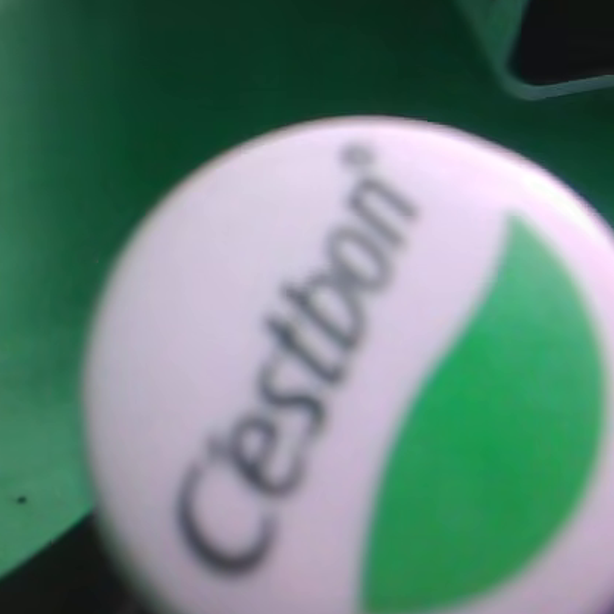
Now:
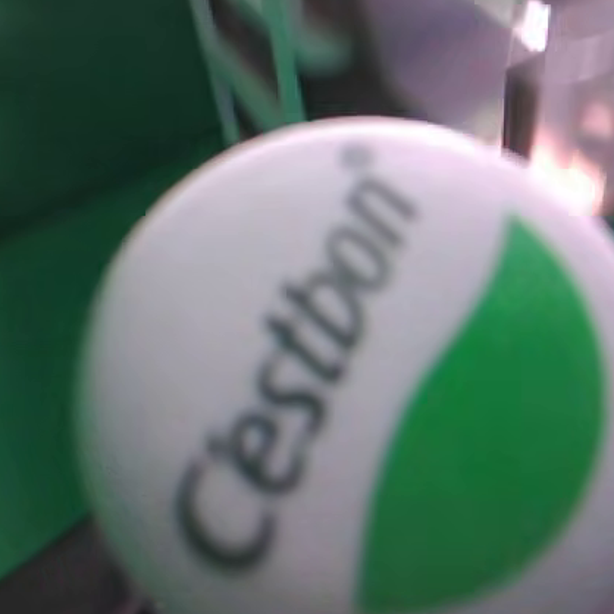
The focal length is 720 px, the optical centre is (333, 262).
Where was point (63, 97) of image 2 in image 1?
out of view
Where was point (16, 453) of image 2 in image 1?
[129, 159]
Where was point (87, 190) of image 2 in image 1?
out of view
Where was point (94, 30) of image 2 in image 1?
out of view
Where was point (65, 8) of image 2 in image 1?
out of view
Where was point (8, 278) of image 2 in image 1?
out of view
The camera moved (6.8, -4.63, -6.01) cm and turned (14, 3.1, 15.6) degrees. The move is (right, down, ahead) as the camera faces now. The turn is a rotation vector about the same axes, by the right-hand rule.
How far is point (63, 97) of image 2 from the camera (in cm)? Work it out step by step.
Same point in image 1: out of view, so can't triangulate
Estimated depth ≈ 58.9 cm
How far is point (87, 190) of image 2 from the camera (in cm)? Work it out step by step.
Same point in image 1: out of view, so can't triangulate
Estimated depth ≈ 65.1 cm
